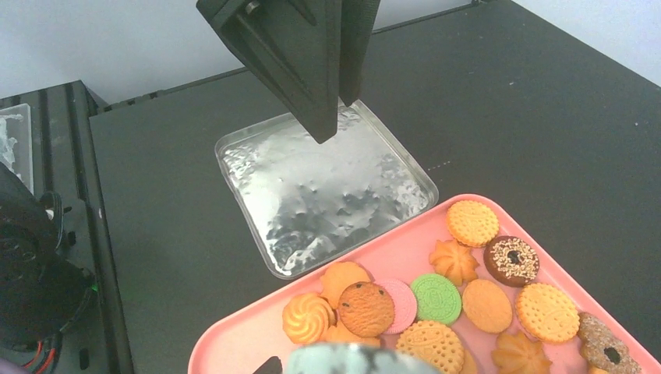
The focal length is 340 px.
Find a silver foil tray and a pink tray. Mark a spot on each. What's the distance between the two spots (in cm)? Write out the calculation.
Silver foil tray: pixel (324, 195), depth ≈ 34.4 cm
Pink tray: pixel (244, 338), depth ≈ 26.0 cm
Difference in the image plane ≈ 12.5 cm
Depth difference = 34.4 - 26.0 = 8.4 cm
Straight-line distance = √(difference in the image plane² + depth difference²) = √(12.5² + 8.4²) = 15.1 cm
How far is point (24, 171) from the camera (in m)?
0.351
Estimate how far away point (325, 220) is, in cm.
32.6
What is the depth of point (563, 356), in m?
0.257
